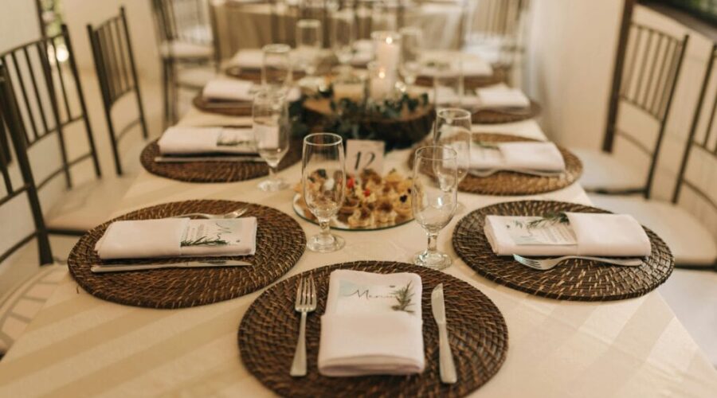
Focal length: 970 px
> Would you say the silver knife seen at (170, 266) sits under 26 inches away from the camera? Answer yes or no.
No.
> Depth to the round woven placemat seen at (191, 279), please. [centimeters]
Roughly 137.6 centimeters.
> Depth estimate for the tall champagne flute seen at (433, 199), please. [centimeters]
Roughly 140.8 centimeters.
